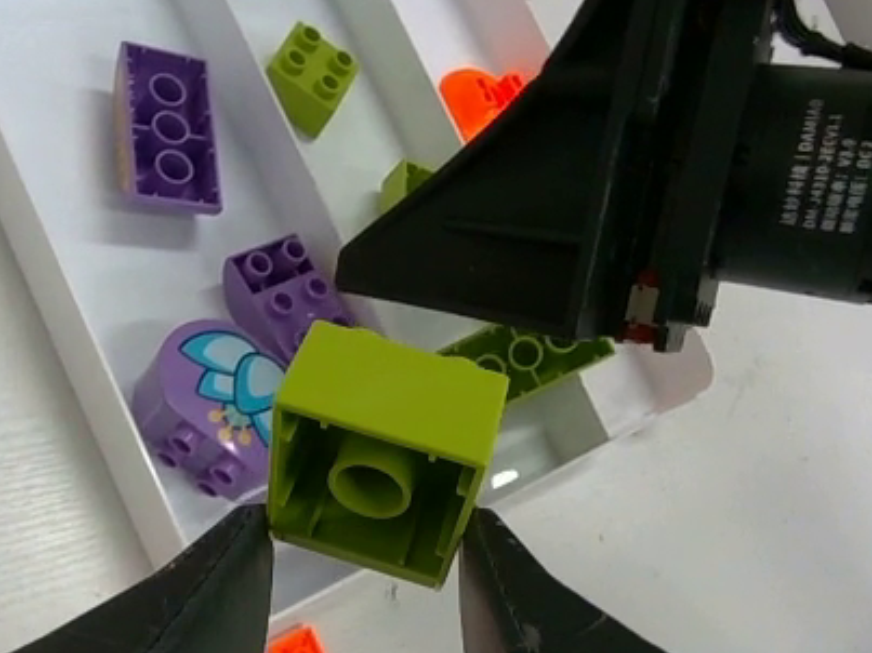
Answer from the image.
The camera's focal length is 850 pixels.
Prompt: If the image were mirrored left-to-right, which side would the lime green brick seen at [386, 427] be on relative to the purple brick seen at [169, 167], right or left?
Response: Left.

Prompt: Shove the lime green brick seen at [386, 427] toward the purple brick seen at [169, 167]: does it go right or left in this picture?
Response: Left.

Prompt: If a level laser beam moves downward across the image from its top, which of the lime green brick seen at [386, 427] or the purple brick seen at [169, 167] does it cross first?
Response: The purple brick.

